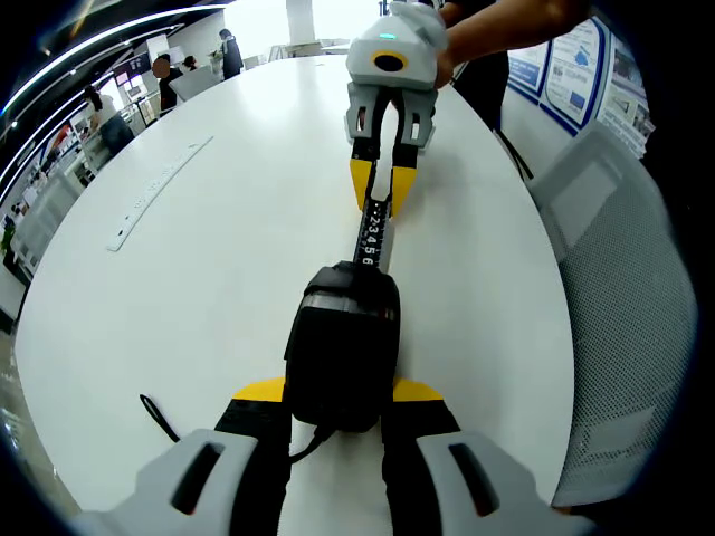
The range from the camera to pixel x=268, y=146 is 0.313 meters.
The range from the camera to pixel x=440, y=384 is 0.143 meters.
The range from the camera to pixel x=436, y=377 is 0.146 meters.
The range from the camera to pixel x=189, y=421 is 0.123 meters.
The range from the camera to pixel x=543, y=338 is 0.153 meters.
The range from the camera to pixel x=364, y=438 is 0.126 meters.
